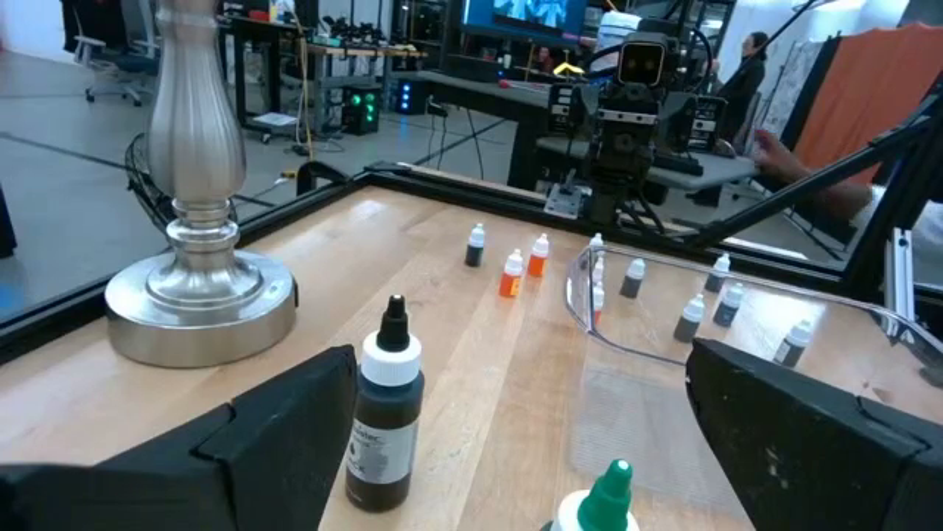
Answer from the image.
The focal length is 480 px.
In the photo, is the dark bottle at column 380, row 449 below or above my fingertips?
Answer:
below
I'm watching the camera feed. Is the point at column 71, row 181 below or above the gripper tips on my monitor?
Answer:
above
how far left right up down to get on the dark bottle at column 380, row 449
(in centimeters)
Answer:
5.6 cm left and 10.5 cm down
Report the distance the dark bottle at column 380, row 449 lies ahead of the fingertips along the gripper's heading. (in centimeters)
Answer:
~9.1 cm
